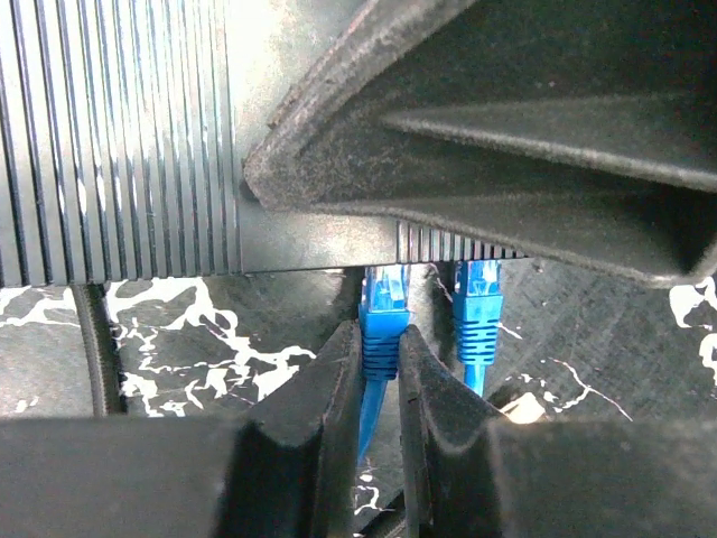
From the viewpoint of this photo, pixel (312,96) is 3 inches away.
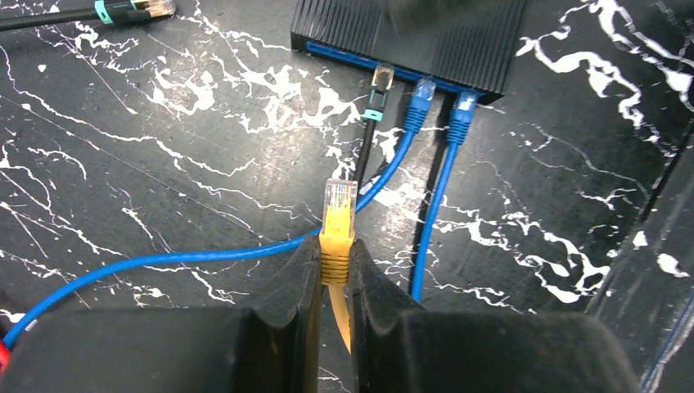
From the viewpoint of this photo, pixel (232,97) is 9 inches away.
